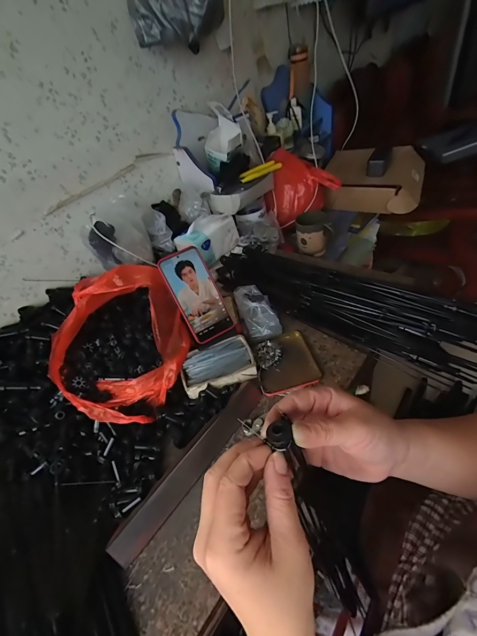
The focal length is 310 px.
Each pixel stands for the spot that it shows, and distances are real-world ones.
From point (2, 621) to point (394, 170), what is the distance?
1.294 m

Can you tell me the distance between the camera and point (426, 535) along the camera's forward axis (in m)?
0.449

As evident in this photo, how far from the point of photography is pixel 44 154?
64.9cm

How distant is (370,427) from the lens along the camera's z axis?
0.236 m

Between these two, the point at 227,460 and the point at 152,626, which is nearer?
the point at 227,460

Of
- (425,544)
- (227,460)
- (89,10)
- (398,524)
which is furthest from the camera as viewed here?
(89,10)

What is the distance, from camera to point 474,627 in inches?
7.89

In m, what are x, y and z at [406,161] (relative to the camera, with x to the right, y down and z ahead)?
(0.558, -0.520, 1.030)

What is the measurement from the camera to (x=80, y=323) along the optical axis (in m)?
0.560

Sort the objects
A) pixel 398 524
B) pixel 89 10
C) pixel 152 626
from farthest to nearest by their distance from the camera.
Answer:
1. pixel 89 10
2. pixel 398 524
3. pixel 152 626

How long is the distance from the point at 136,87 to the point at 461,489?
96.8 cm

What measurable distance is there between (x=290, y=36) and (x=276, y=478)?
1516 mm

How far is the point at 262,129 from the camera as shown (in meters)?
1.061

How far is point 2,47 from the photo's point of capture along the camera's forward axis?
21.57 inches

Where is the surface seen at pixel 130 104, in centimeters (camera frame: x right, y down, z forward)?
(-26.3, -51.8, 75.3)

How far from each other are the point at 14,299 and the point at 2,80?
413 mm

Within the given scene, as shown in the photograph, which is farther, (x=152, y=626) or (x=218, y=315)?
(x=218, y=315)

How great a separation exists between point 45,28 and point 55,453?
766 millimetres

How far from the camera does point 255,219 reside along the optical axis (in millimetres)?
893

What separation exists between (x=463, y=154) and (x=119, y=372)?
171.6 centimetres

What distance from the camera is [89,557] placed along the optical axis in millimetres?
377

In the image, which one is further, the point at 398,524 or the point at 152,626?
the point at 398,524

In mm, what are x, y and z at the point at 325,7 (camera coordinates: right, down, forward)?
(270, -958, 959)
